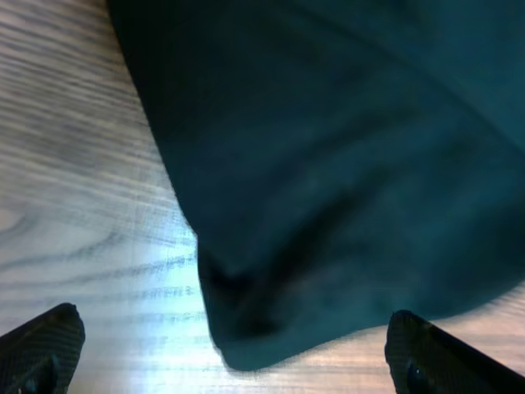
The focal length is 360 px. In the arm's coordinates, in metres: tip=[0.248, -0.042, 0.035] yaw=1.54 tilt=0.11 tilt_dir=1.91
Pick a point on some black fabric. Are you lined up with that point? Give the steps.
Black fabric: pixel (368, 122)
Going straight down, the gripper lands at: (221, 237)
Error right in the image ≈ 0.052 m
Error up in the image ≈ 0.045 m
Image right, in the arm's axes = (cos(yaw), sin(yaw)) = (cos(1.54), sin(1.54)) = (0.031, 1.000)
Image up, in the arm's axes = (-sin(yaw), cos(yaw)) = (-1.000, 0.031)
Move = error right × image right + error up × image up = 0.052 × (0.031, 1.000) + 0.045 × (-1.000, 0.031) = (-0.043, 0.053) m
Goal = tip + move = (0.248, -0.042) + (-0.043, 0.053) = (0.205, 0.011) m
Distance to move = √((-0.043)² + 0.053²) = 0.068 m
Lined up (within 0.02 m)? 0.068 ≥ 0.02, so no
